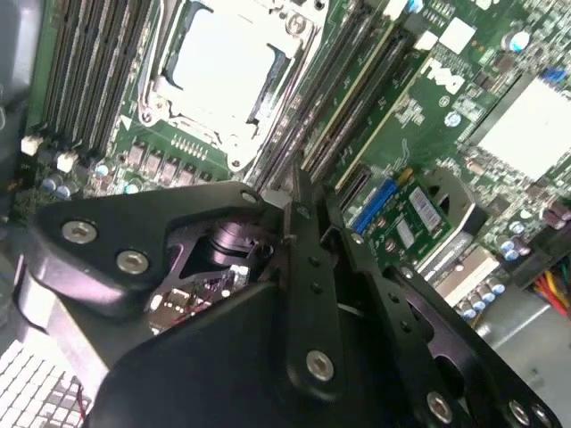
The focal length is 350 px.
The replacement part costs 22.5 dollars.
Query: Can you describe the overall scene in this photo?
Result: A black robotic gripper with metal screws reaches over a green circuit board. The board holds slots, small components and a bright, shiny square part in a metal frame near the top. Some coloured wires are visible at the right, and a white grid-like surface shows at the lower left.
Query: Pick the farther one: the surface at 417,385 or the surface at 505,104. Format: JSON
Result: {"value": "surface at 505,104"}
Query: does the camera sit more than 9 inches from the point seen at 227,62
Format: JSON
Result: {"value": false}
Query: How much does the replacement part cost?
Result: The replacement part costs 22.5 dollars.
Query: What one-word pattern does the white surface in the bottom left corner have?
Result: Grid
Query: What's the distance from my viewpoint to the surface at 149,229? Answer in inches. Format: JSON
Result: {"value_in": 3.2}
Query: Roughly how far is the point seen at 227,62 from the surface at 417,385 in the actual scene? Answer in inches. Format: JSON
Result: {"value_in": 6.4}
